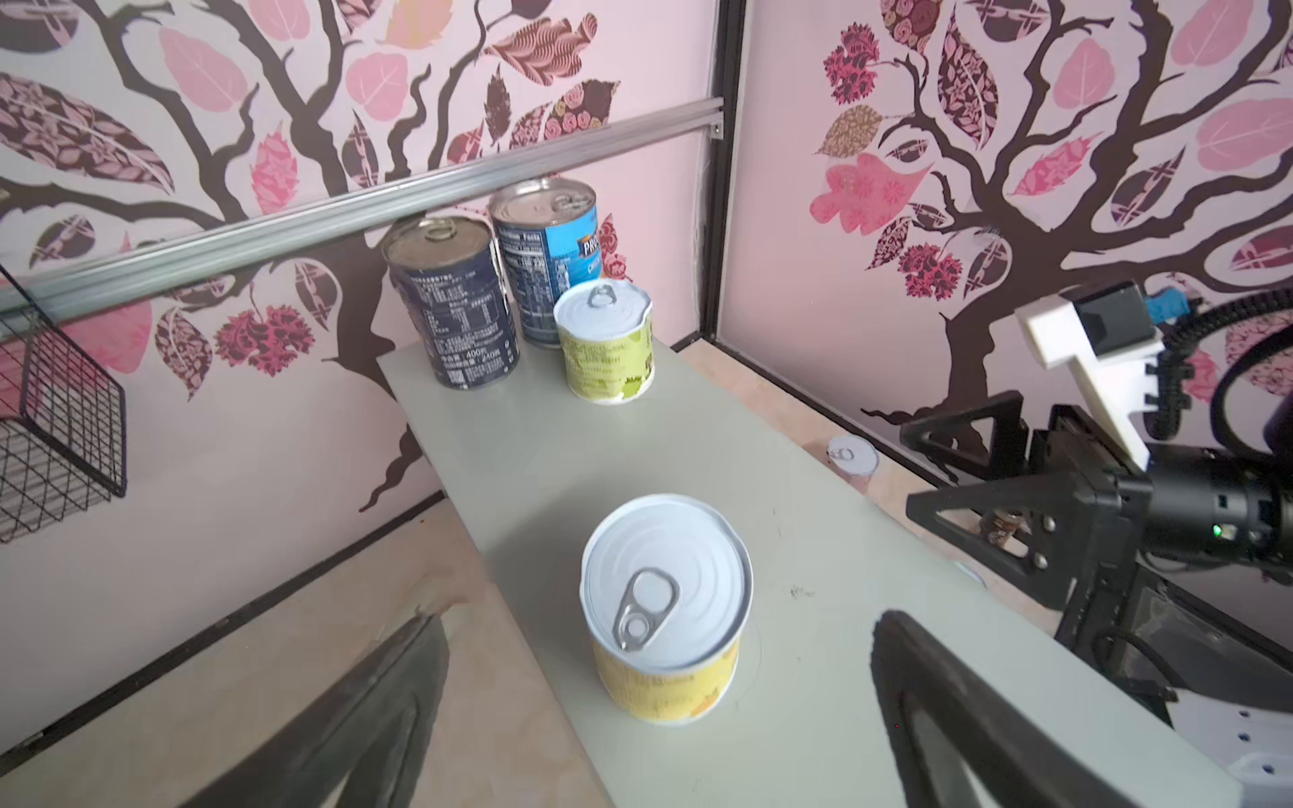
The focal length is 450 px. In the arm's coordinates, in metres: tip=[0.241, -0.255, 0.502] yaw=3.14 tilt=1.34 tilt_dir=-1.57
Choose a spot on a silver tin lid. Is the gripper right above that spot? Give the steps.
Silver tin lid: pixel (549, 200)
Going straight down, the gripper lands at: (661, 803)
Error right in the picture ≈ -0.080 m
Error up in the picture ≈ 0.335 m
Picture right, in the arm's axes = (cos(yaw), sin(yaw)) = (cos(3.14), sin(3.14)) = (-1.000, 0.002)
Picture up, in the arm's axes = (-sin(yaw), cos(yaw)) = (-0.002, -1.000)
Move = error right × picture right + error up × picture up = -0.080 × (-1.000, 0.002) + 0.335 × (-0.002, -1.000) = (0.079, -0.335) m
New position = tip + move = (0.241, -0.255) + (0.079, -0.335) = (0.320, -0.590) m
Distance to move = √(0.079² + (-0.335)²) = 0.344 m
Lined up (within 0.02 m)? 0.344 ≥ 0.02, so no
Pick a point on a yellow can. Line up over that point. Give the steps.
Yellow can: pixel (667, 584)
Going straight down, the gripper lands at: (661, 803)
Error right in the picture ≈ 0.005 m
Error up in the picture ≈ 0.056 m
Picture right, in the arm's axes = (cos(yaw), sin(yaw)) = (cos(3.14), sin(3.14)) = (-1.000, 0.002)
Picture up, in the arm's axes = (-sin(yaw), cos(yaw)) = (-0.002, -1.000)
Move = error right × picture right + error up × picture up = 0.005 × (-1.000, 0.002) + 0.056 × (-0.002, -1.000) = (-0.005, -0.056) m
New position = tip + move = (0.241, -0.255) + (-0.005, -0.056) = (0.236, -0.311) m
Distance to move = √((-0.005)² + (-0.056)²) = 0.056 m
Lined up before the move (within 0.02 m)? 0.056 ≥ 0.02, so no
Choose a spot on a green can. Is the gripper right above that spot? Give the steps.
Green can: pixel (603, 310)
Going straight down, the gripper lands at: (661, 803)
Error right in the picture ≈ -0.035 m
Error up in the picture ≈ 0.257 m
Picture right, in the arm's axes = (cos(yaw), sin(yaw)) = (cos(3.14), sin(3.14)) = (-1.000, 0.002)
Picture up, in the arm's axes = (-sin(yaw), cos(yaw)) = (-0.002, -1.000)
Move = error right × picture right + error up × picture up = -0.035 × (-1.000, 0.002) + 0.257 × (-0.002, -1.000) = (0.034, -0.257) m
New position = tip + move = (0.241, -0.255) + (0.034, -0.257) = (0.275, -0.512) m
Distance to move = √(0.034² + (-0.257)²) = 0.259 m
Lined up (within 0.02 m)? 0.259 ≥ 0.02, so no
